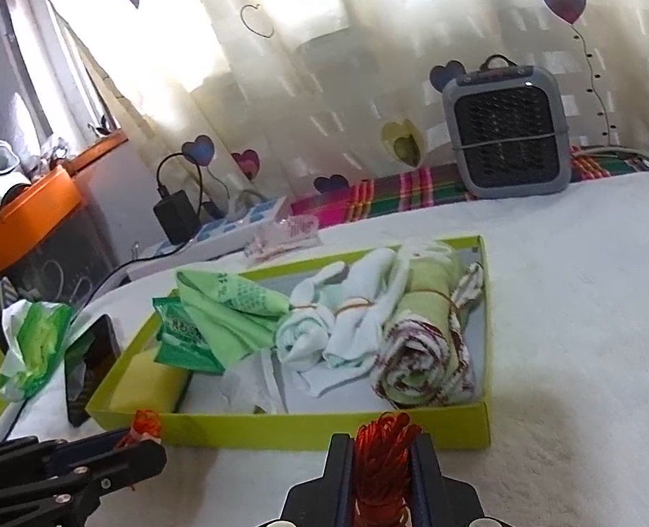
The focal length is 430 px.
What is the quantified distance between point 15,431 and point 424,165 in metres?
0.605

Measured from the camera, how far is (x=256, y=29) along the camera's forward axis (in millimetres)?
467

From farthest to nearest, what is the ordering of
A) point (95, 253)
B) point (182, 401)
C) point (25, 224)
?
point (95, 253)
point (25, 224)
point (182, 401)

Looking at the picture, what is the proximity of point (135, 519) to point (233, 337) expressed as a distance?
0.462 ft

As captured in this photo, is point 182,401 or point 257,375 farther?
point 182,401

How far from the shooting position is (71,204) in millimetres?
629

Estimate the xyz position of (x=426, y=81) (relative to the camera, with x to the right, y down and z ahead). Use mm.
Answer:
(117, -228, 488)

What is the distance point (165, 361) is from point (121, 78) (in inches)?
18.39

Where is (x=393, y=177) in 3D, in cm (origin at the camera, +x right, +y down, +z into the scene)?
(9.1, -11.7, 57.4)

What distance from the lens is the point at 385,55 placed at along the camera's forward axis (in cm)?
48.9

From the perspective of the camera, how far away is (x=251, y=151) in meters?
0.611

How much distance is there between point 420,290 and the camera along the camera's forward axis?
22.6 centimetres

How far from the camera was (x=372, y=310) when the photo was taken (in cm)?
25.0

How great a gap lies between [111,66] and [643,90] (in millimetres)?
696

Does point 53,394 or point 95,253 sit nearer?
point 53,394

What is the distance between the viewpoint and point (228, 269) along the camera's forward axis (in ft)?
1.548

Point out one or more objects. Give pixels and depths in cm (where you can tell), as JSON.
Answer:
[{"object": "tray", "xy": [350, 424]}, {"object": "red tassel charm", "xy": [382, 520], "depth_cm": 10.3}]

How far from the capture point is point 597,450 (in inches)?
6.10
